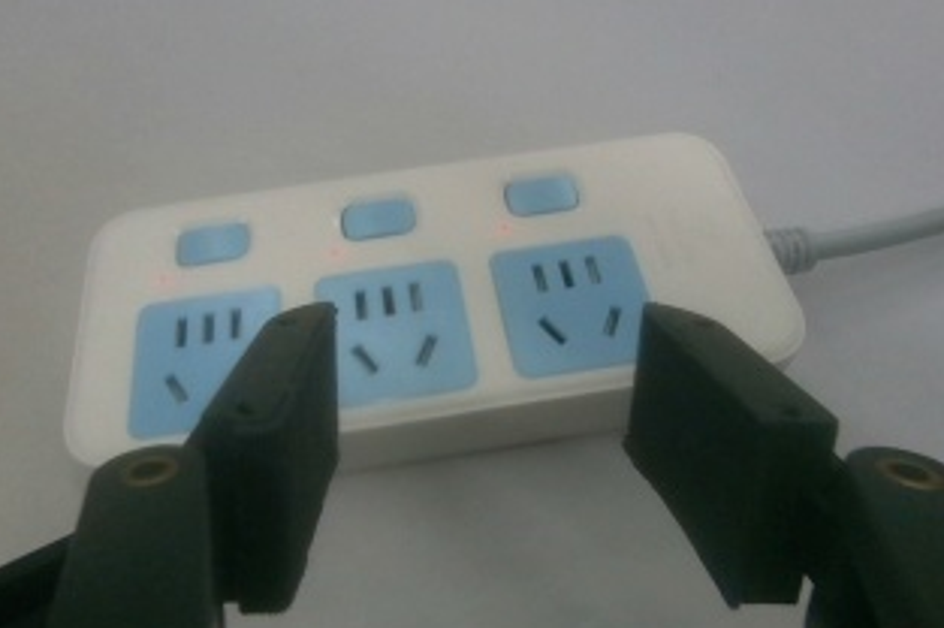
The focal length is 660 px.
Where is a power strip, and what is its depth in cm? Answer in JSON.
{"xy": [487, 264], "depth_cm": 15.7}
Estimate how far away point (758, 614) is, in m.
0.142
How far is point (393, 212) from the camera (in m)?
0.167
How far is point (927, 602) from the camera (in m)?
0.051
